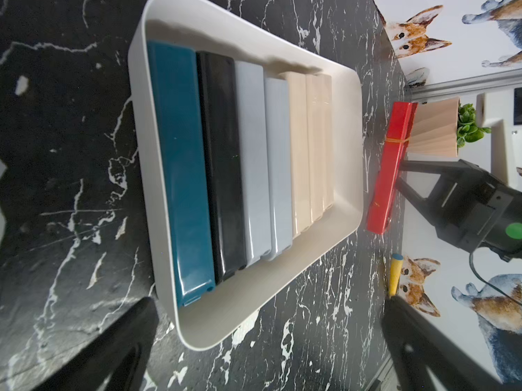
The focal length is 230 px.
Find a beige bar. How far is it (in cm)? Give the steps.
Location: (296, 81)
Endpoints: (292, 72), (305, 229)
Size in the image = √((305 − 292)² + (229 − 72)²) = 158 px
True size ≈ 13.1 cm
Depth = focal length × true size ÷ size in the image = 230 × 13.1 ÷ 158 = 19.1 cm
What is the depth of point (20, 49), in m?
0.104
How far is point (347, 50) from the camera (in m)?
0.359
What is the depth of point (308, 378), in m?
0.305
